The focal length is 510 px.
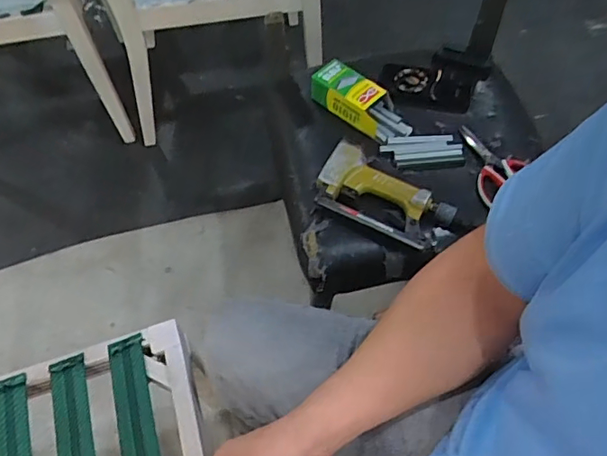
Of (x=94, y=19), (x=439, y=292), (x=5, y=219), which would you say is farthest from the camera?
(x=94, y=19)

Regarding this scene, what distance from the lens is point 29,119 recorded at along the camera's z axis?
1501 millimetres

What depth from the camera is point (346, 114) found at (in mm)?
856

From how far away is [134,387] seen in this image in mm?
683

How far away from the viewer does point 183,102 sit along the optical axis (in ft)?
5.023

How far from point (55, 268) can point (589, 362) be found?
47.94 inches

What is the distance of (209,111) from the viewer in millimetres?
1526

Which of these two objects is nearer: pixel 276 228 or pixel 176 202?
pixel 276 228

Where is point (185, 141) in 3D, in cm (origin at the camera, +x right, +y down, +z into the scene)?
(-34.8, -25.7, 151.3)

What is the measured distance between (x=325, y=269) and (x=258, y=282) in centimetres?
55.2

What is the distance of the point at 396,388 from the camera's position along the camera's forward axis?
459mm

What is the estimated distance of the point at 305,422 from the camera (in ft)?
1.520

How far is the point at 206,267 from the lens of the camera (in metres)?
1.266

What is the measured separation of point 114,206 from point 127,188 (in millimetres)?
62

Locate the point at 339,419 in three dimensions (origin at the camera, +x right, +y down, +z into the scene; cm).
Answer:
(3.2, 17.3, 46.2)

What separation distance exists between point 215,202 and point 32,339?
1.861 ft

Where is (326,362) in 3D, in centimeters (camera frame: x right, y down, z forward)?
(2.5, 14.6, 55.4)

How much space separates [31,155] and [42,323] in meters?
0.568

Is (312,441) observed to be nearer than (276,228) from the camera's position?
Yes

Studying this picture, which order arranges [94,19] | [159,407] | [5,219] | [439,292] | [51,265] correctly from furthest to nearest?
1. [94,19]
2. [5,219]
3. [51,265]
4. [159,407]
5. [439,292]

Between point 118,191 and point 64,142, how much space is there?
226 mm

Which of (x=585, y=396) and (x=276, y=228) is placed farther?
(x=276, y=228)

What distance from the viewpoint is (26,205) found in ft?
4.699
